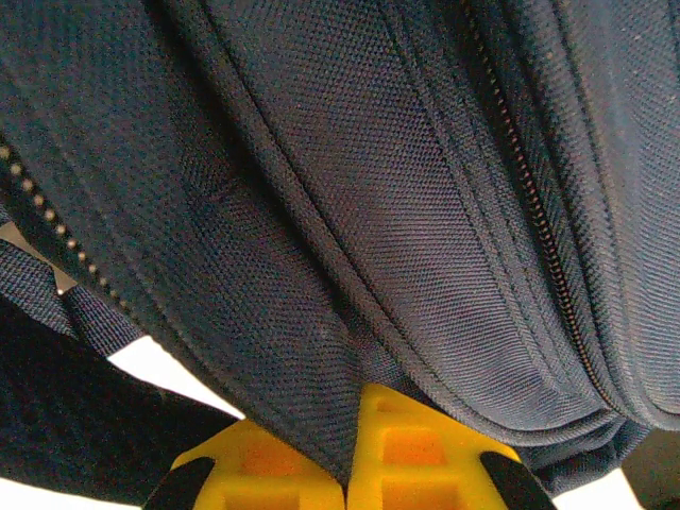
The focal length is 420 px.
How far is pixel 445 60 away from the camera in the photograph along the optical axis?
70mm

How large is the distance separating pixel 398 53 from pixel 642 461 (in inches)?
8.62

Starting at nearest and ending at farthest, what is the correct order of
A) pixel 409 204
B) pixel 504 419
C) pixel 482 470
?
pixel 482 470 → pixel 409 204 → pixel 504 419

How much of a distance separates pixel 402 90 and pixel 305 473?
0.205 ft

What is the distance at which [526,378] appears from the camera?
10.2 centimetres

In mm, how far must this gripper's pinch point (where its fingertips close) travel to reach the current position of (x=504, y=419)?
42

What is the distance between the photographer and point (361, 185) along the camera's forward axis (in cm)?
7.6

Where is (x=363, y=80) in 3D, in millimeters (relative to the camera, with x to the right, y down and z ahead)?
(4, -29, 70)

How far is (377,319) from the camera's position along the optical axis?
0.087 meters

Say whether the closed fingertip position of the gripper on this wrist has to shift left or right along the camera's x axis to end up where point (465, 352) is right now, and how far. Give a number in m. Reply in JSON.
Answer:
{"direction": "right", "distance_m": 0.027}

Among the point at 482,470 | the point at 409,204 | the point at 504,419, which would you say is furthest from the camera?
the point at 504,419

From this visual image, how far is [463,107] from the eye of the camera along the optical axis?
73 mm

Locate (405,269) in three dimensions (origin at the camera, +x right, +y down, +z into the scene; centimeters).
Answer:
(1.3, 0.3, 8.5)

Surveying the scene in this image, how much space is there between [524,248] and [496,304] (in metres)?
0.014

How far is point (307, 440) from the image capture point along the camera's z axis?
0.065 m

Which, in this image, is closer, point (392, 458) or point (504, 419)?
point (392, 458)

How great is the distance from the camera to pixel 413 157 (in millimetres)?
76

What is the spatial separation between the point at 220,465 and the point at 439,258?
0.054 metres

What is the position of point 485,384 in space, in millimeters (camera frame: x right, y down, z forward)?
(35, 32, 100)

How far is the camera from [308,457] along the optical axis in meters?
0.065

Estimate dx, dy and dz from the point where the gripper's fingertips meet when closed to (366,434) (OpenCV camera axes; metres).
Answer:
(0.003, -0.004, -0.024)

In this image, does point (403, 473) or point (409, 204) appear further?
point (409, 204)

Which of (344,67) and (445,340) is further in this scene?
(445,340)

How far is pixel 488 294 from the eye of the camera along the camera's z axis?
89 mm
